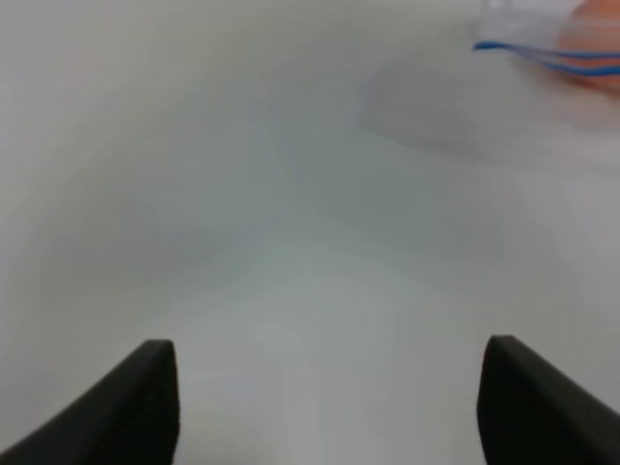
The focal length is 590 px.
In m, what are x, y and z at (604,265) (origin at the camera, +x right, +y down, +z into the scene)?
(0.155, 0.019, 0.311)

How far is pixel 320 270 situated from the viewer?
308 mm

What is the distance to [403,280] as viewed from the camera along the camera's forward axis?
305mm

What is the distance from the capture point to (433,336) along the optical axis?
0.941 ft

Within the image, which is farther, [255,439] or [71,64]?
[71,64]

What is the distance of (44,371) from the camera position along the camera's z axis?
0.277 meters

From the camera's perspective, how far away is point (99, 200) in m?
0.337

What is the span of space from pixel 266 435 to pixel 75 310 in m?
0.115

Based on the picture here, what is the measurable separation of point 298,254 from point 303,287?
0.021 metres

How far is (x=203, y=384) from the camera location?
27.3 centimetres

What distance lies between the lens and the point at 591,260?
313 millimetres

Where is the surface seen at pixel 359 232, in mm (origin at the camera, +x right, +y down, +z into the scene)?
(28, 2, 324)

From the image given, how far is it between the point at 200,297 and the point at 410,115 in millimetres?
180

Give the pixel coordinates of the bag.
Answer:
(551, 44)

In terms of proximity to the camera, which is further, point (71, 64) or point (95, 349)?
point (71, 64)

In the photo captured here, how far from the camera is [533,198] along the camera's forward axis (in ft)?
1.110

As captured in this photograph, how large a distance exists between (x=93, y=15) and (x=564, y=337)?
39.0 centimetres
